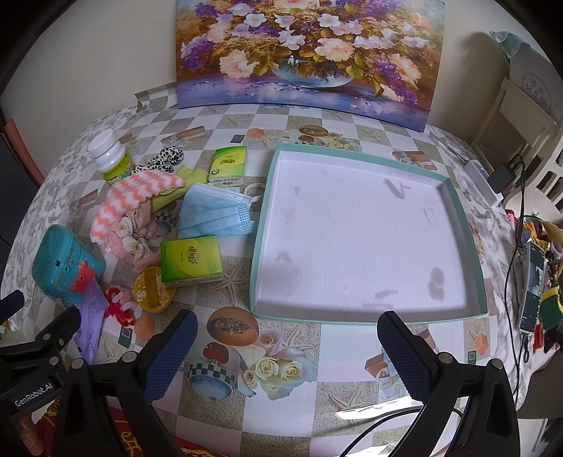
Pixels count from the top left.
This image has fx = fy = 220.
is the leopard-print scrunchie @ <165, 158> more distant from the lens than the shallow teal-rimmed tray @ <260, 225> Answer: Yes
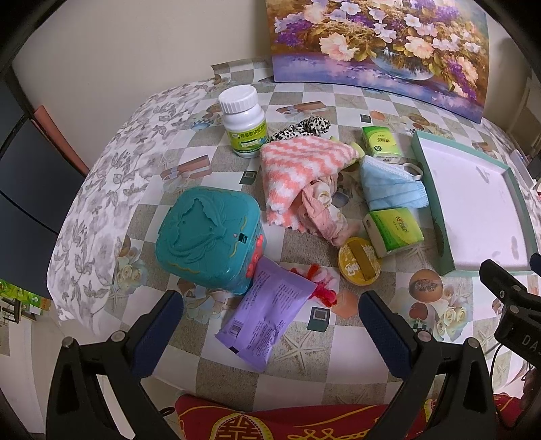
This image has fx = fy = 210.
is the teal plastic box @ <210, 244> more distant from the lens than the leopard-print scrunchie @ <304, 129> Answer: No
